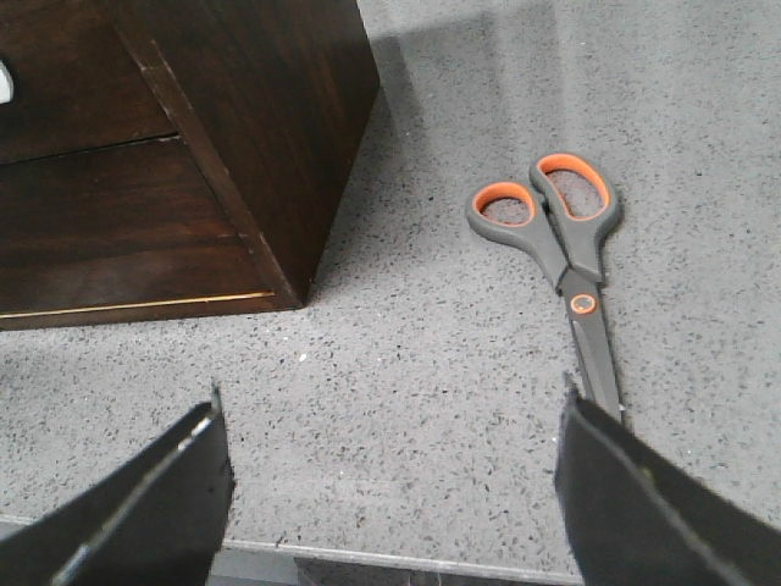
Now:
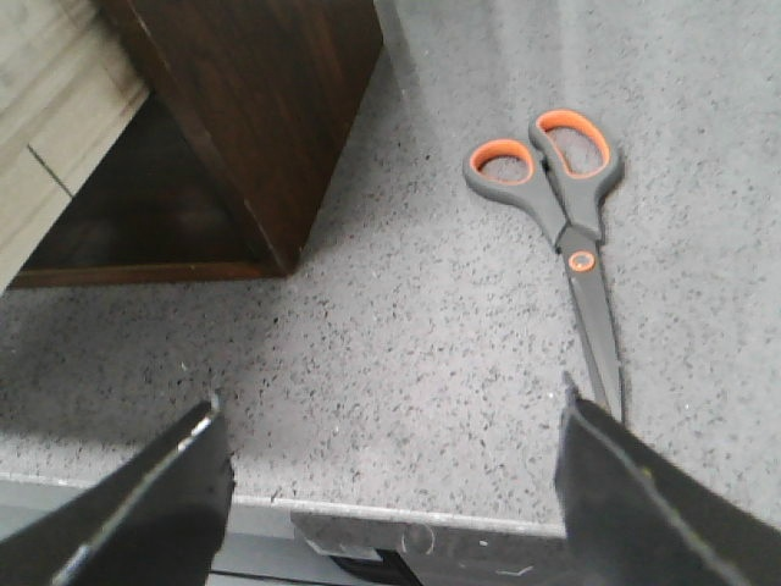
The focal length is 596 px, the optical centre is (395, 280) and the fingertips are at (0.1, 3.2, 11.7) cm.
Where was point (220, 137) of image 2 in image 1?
[237, 173]
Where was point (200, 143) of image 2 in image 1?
[219, 179]
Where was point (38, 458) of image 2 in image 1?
[45, 500]
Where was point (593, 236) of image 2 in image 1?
[593, 279]
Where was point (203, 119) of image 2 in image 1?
[222, 156]
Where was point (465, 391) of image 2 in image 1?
[469, 434]
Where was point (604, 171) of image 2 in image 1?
[604, 214]
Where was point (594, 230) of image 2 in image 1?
[595, 272]
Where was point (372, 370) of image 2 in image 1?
[377, 412]
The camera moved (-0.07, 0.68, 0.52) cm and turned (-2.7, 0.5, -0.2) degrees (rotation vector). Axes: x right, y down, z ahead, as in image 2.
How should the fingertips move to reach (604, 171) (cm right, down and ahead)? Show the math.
Same point in image 1: (604, 214)
Lens distortion: small
Corrected for the turn = (604, 214) rotated by (2.7, -0.5, 0.2) degrees = (600, 186)
Shift in y = 186 − 171 = 15 px
Pixels from centre = 186 − 280 = -94 px
Depth = (focal length × move down − pixels from centre × move ahead) ÷ shift = (596 × 0.68 − (-94) × 0.52) ÷ 15 = (405.28 − (-48.88)) ÷ 15 = 454.16 ÷ 15 = 30.3 cm
Right of the camera = (x − centre x) × depth ÷ focal length = (604 − 395) × 30.3 ÷ 596 = 10.6 cm
Down from the camera = (y − centre y) × depth ÷ focal length = (171 − 280) × 30.3 ÷ 596 = -5.5 cm
Offset = (right, down, depth) − fingertips = (10.6, -5.5, 30.3) − (0.1, 3.2, 11.7) = (10.5, -8.7, 18.6) cm
If I closed now, would that point be between the fingertips? no
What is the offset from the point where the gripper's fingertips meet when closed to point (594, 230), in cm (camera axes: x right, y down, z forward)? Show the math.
Same point in image 1: (595, 272)
Lens distortion: small
Corrected for the turn = (595, 272) rotated by (2.7, -0.5, 0.2) degrees = (590, 245)
Shift in y = 245 − 230 = 15 px
Pixels from centre = 245 − 280 = -35 px
Depth = (focal length × move down − pixels from centre × move ahead) ÷ shift = (596 × 0.68 − (-35) × 0.52) ÷ 15 = (405.28 − (-18.2)) ÷ 15 = 423.48 ÷ 15 = 28.2 cm
Right of the camera = (x − centre x) × depth ÷ focal length = (594 − 395) × 28.2 ÷ 596 = 9.4 cm
Down from the camera = (y − centre y) × depth ÷ focal length = (230 − 280) × 28.2 ÷ 596 = -2.4 cm
Offset = (right, down, depth) − fingertips = (9.4, -2.4, 28.2) − (0.1, 3.2, 11.7) = (9.3, -5.6, 16.5) cm
If I closed now, would that point be between the fingertips? no
